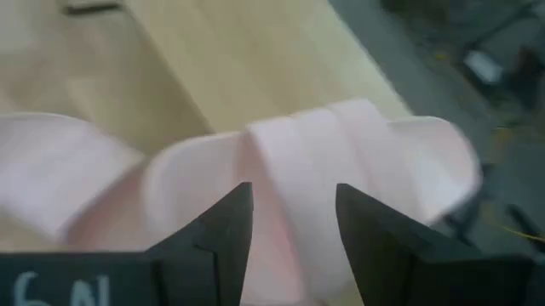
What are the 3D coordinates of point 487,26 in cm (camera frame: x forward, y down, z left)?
(262.3, -120.1, -208.0)

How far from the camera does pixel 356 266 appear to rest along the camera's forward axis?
0.086 m

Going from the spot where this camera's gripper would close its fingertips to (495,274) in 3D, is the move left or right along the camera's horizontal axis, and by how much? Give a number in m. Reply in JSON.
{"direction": "right", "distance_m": 0.022}

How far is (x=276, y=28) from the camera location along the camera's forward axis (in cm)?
24.3

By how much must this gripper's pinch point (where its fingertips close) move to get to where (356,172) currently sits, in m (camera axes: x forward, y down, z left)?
(0.039, -0.007, -0.035)

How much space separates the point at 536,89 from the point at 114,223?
4448mm

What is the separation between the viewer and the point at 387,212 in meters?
0.078

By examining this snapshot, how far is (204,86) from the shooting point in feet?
0.622

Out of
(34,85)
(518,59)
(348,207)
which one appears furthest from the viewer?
(518,59)

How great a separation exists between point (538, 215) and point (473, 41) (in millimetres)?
1700

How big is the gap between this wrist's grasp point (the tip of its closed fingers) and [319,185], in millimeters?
32

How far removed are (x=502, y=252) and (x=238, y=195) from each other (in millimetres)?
2563

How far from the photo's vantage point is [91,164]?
0.218 m

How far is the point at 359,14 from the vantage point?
224.5cm

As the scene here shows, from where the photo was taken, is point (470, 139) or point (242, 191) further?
point (470, 139)

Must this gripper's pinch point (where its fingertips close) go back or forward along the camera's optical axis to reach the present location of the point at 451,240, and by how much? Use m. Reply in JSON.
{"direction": "back", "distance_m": 0.046}

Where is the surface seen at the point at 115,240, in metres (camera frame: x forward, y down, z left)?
(0.257, 0.084, 0.147)

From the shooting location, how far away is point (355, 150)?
0.153 meters

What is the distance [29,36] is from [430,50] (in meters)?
2.945

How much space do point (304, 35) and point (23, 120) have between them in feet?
0.874

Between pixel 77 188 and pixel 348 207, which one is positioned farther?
pixel 77 188

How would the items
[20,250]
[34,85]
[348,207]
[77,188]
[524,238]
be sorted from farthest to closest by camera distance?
1. [524,238]
2. [34,85]
3. [20,250]
4. [77,188]
5. [348,207]

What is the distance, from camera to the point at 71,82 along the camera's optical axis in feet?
0.960

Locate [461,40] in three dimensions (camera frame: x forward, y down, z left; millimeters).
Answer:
(2726, -1113, -1907)

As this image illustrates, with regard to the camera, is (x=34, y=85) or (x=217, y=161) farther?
(x=34, y=85)

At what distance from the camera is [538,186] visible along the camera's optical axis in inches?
97.03

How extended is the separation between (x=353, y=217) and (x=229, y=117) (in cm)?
12.3
